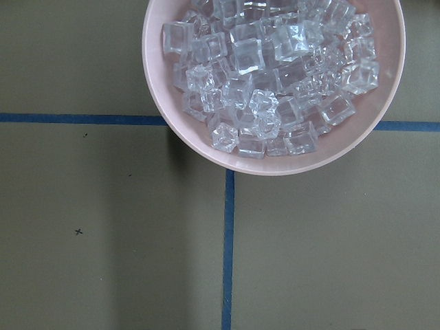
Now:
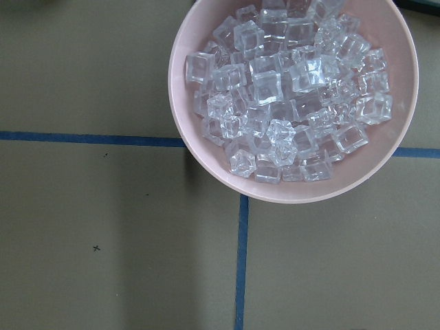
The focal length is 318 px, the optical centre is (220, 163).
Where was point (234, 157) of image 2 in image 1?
[215, 132]
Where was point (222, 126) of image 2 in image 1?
[203, 99]
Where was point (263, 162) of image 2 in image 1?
[246, 136]
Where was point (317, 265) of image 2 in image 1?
[306, 244]
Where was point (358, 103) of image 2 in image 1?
[344, 72]
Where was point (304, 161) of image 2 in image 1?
[289, 134]
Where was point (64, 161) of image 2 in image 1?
[42, 142]
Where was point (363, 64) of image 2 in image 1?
[348, 31]
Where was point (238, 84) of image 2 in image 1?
[218, 55]
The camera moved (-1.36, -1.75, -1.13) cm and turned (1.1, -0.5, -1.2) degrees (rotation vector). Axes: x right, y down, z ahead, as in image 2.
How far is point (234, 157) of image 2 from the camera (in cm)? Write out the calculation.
In image 1: (215, 132)
Lens distortion: small
With the camera's turn undone = (215, 132) rotated by (-1.1, 0.5, 1.2) degrees = (218, 138)
Shift in y = 138 - 157 = -19 px
Pixels from centre = 138 - 163 = -25 px
Depth = (focal length * move down - pixels from centre * move ahead) / shift = (318 * (-1.75) - (-25) * (-1.13)) / (-19) = (-556.5 - 28.25) / (-19) = -584.75 / (-19) = 30.8 cm
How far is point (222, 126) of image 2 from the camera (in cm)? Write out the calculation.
In image 1: (203, 99)
Lens distortion: small
With the camera's turn undone = (203, 99) rotated by (-1.1, 0.5, 1.2) degrees = (207, 105)
Shift in y = 105 - 126 = -21 px
Pixels from centre = 105 - 163 = -58 px
Depth = (focal length * move down - pixels from centre * move ahead) / shift = (318 * (-1.75) - (-58) * (-1.13)) / (-21) = (-556.5 - 65.54) / (-21) = -622.04 / (-21) = 29.6 cm
